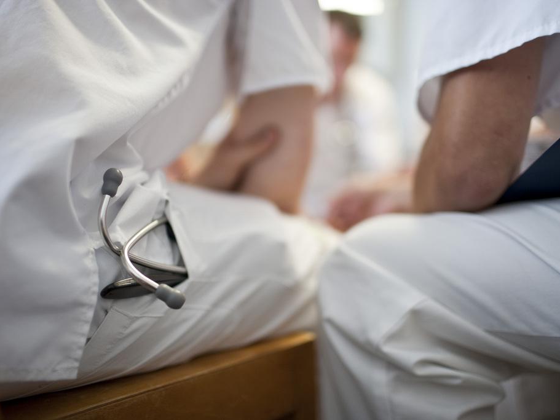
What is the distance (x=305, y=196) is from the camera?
165 centimetres

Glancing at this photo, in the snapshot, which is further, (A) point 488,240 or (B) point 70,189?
(A) point 488,240

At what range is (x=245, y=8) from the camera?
0.57 meters

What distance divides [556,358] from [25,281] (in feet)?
1.52

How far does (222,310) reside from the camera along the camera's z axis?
0.43 metres

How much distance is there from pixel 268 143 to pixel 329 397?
1.31ft

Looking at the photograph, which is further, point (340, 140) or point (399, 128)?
point (399, 128)

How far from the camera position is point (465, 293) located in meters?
0.38

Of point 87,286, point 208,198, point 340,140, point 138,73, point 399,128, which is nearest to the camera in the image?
point 87,286

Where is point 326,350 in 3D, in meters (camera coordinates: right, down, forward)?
(0.06, 0.17, 0.47)

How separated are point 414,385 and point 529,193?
0.25 meters

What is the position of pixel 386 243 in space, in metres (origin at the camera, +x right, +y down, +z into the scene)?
(0.13, 0.04, 0.46)

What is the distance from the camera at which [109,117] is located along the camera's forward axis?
12.5 inches

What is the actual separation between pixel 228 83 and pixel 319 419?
54 centimetres

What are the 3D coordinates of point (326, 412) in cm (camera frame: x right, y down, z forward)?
(6, 24, 47)

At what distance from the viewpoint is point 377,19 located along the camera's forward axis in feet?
8.56

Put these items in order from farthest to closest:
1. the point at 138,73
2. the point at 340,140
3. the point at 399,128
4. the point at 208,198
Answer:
1. the point at 399,128
2. the point at 340,140
3. the point at 208,198
4. the point at 138,73

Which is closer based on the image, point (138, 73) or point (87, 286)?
point (87, 286)

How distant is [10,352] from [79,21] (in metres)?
0.28

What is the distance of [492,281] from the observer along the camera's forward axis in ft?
1.22

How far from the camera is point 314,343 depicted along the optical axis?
1.78 ft

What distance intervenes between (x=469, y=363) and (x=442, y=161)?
0.22 meters

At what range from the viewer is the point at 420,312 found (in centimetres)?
40
